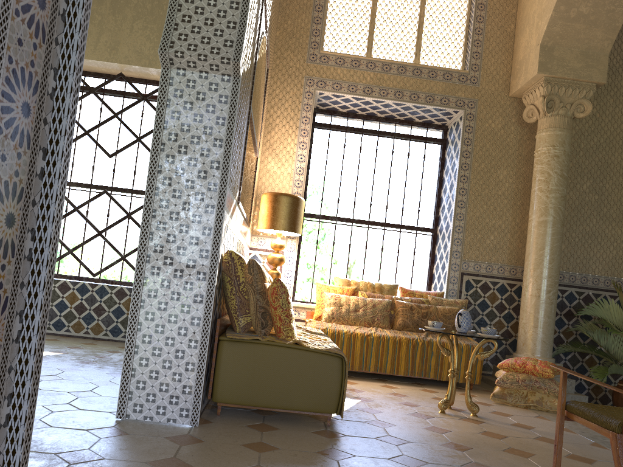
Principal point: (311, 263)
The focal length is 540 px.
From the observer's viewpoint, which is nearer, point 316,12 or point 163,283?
point 163,283

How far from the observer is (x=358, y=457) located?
4.30 metres

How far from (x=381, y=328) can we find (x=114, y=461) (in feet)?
19.7

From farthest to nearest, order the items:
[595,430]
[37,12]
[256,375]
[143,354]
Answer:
[256,375] → [143,354] → [595,430] → [37,12]

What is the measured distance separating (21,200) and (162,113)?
12.5 feet

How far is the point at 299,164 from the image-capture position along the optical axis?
9.85 m

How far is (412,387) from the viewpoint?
8.16 m

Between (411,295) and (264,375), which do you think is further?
(411,295)

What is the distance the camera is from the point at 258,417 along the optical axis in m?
5.24

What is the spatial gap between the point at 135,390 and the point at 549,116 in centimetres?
819

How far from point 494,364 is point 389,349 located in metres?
2.65

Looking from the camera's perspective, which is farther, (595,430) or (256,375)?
(256,375)

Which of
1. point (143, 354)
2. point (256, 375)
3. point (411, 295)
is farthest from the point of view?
point (411, 295)

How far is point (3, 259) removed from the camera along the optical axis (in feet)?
3.67

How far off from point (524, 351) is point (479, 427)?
3.72m

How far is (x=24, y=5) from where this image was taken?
1081mm

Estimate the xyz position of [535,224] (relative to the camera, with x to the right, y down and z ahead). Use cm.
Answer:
(386, -67, 928)

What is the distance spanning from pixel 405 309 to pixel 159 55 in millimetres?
5932

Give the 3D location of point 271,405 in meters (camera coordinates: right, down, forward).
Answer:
(-0.38, 1.33, 5.07)

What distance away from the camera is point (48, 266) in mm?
1260

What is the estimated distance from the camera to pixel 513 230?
33.0 feet

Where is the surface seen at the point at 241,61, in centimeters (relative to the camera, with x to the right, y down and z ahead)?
(-61, -175, 465)

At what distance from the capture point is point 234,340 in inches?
200
